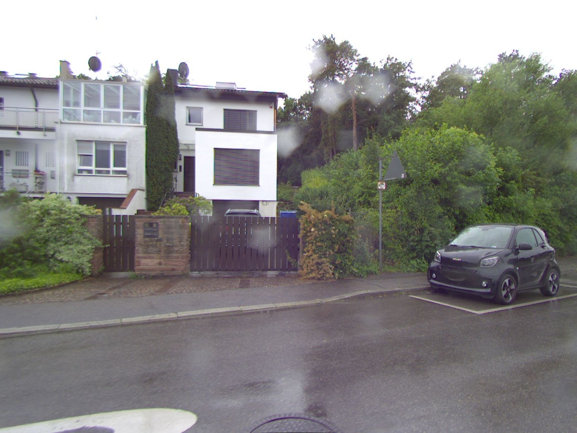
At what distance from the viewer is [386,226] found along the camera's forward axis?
12189 mm

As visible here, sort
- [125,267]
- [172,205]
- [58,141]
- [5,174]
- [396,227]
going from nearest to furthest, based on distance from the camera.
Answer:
[125,267] → [396,227] → [172,205] → [58,141] → [5,174]

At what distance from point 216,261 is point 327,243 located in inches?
119

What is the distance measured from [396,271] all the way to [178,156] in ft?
49.3

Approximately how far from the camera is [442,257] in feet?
25.1

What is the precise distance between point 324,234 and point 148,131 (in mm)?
12760

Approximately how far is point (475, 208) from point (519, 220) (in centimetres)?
443

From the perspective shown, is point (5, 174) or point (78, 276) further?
point (5, 174)

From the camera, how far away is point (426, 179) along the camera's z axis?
36.0 feet

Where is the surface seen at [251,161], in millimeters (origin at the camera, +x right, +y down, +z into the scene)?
(-1888, -2658, 18114)

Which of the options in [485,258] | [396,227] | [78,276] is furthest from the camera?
[396,227]

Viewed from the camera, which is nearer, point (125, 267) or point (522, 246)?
point (522, 246)

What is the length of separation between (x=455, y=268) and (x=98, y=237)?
8.39 meters

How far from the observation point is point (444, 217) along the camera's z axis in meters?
11.0

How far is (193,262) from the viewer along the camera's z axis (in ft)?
30.6

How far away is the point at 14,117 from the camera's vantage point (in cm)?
1816

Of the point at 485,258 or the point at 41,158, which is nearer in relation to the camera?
the point at 485,258

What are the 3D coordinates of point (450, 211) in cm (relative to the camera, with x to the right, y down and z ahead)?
(530, -16, 1144)

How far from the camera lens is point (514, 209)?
14.5 metres

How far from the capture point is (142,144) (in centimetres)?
1743

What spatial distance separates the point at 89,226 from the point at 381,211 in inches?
305

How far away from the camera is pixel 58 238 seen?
27.8 feet

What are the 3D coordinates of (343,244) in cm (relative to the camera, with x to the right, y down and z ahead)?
(135, 66, 871)
